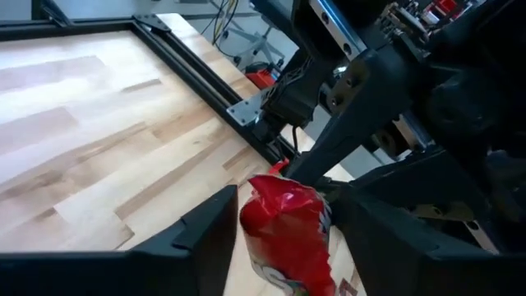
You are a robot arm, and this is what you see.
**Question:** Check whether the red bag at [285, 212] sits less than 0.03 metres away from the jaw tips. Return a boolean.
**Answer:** true

